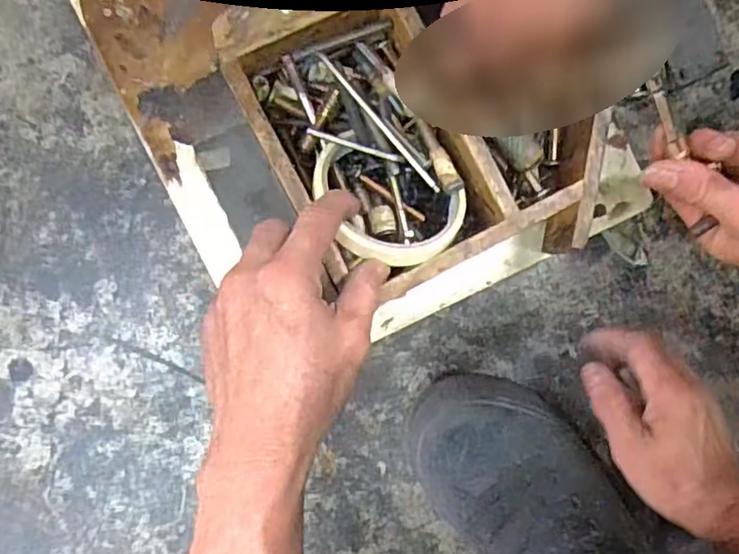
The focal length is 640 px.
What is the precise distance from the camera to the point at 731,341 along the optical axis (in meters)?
0.457

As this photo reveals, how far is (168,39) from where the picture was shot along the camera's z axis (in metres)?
0.422

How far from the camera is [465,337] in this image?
44.4 cm

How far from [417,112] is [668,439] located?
238 mm

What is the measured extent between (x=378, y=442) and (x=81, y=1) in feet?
1.144

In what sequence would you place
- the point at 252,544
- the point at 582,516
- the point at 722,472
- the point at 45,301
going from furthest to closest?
the point at 45,301 > the point at 582,516 > the point at 722,472 > the point at 252,544

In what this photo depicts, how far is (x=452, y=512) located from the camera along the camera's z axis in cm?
40.3

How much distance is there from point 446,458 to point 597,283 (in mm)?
168

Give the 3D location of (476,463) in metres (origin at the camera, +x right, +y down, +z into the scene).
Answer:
(0.067, 0.117, 0.396)

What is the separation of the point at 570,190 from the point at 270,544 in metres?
0.243

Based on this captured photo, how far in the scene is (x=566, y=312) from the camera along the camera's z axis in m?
0.449

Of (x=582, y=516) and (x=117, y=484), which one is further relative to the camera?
(x=117, y=484)

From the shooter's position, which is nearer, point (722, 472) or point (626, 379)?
point (722, 472)

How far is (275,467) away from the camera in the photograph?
261 millimetres

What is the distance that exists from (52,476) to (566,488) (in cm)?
33.3

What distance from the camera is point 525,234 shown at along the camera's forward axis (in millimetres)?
432

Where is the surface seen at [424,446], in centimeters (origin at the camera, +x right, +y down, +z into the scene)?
(3.5, 10.8, 40.4)

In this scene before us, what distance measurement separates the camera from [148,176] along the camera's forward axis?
0.432m

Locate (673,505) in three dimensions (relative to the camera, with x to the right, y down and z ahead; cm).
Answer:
(17.4, 13.1, 35.3)

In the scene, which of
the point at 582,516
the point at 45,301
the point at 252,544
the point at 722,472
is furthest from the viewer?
the point at 45,301

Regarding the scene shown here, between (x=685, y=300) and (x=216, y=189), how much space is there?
1.122 feet

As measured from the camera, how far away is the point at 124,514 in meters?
0.431
